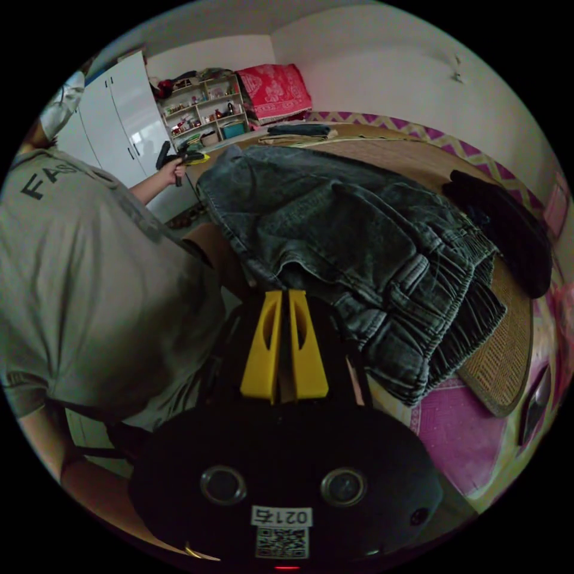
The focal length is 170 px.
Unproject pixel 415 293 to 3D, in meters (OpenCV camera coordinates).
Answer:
(0.134, 0.002, 0.152)

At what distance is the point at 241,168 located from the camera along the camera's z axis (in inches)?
19.49

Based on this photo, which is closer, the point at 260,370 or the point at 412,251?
the point at 260,370

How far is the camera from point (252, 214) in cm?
32.6

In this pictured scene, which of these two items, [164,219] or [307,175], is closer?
[307,175]

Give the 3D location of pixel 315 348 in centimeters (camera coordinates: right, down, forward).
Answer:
(1.2, 2.6, 7.5)

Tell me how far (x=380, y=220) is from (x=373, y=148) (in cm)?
73.8

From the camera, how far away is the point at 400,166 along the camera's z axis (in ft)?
1.398

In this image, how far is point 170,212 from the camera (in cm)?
203.9

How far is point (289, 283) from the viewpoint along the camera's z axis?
0.219 m

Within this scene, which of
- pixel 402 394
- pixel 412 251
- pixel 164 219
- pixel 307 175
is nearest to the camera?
pixel 402 394

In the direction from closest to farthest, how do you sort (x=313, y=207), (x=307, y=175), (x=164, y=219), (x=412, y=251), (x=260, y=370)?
1. (x=260, y=370)
2. (x=412, y=251)
3. (x=313, y=207)
4. (x=307, y=175)
5. (x=164, y=219)

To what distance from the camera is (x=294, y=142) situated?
0.673 meters

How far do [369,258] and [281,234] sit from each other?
146 mm

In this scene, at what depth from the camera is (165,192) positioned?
179.5 cm

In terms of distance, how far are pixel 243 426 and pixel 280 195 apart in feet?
1.281

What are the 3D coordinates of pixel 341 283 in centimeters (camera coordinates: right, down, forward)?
(6.1, -1.0, 19.5)

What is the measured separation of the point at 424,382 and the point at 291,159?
2.250 ft

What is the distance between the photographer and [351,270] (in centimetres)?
19.9

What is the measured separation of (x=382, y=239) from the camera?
7.50 inches

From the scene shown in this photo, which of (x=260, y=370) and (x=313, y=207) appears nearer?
(x=260, y=370)

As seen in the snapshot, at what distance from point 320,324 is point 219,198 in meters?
0.477

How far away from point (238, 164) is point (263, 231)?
477 millimetres
